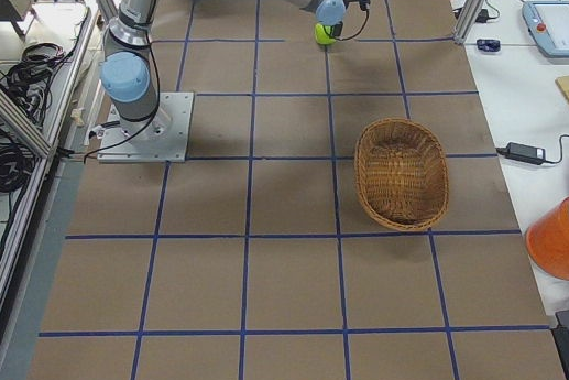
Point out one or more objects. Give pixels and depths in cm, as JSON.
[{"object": "wicker basket", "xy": [402, 173], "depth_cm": 112.8}, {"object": "small blue device", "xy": [484, 44], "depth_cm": 149.0}, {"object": "black power adapter", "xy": [529, 154], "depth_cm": 125.3}]
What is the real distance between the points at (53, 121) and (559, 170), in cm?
220.6
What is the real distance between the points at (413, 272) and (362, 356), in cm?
23.9
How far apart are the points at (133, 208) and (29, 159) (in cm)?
118.3
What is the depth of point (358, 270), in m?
1.01
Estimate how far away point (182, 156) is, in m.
1.18
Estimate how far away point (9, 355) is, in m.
1.68
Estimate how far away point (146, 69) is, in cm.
104.4
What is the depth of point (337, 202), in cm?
110.7
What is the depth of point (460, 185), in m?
1.12
